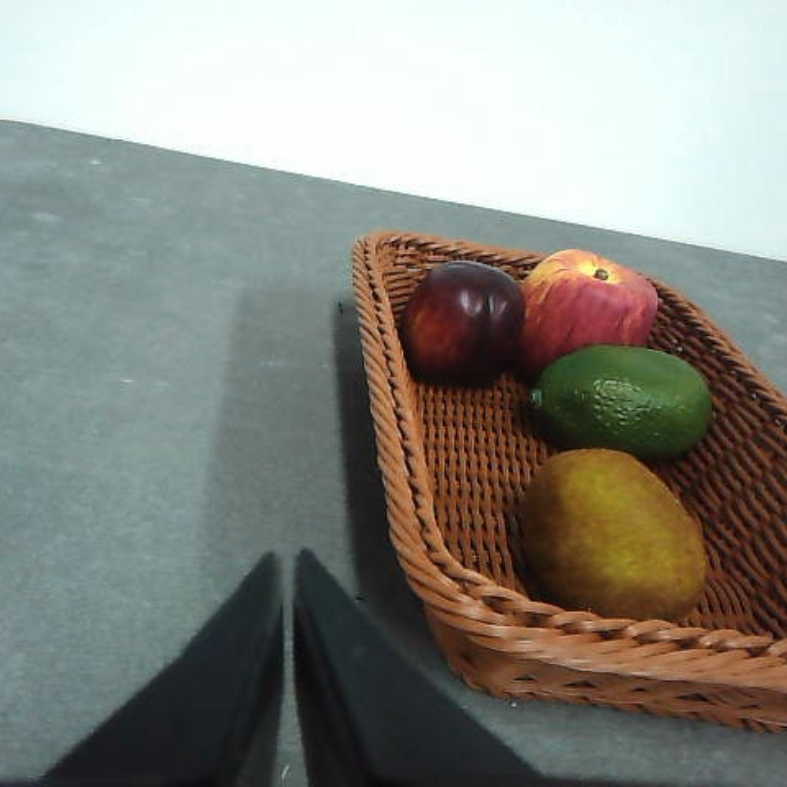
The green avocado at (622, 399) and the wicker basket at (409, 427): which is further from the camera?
green avocado
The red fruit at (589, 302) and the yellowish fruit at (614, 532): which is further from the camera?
red fruit
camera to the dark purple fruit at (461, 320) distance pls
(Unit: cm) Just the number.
37.2
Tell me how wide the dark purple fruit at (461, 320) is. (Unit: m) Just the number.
0.061
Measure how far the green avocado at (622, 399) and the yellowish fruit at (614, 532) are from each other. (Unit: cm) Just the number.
10.1
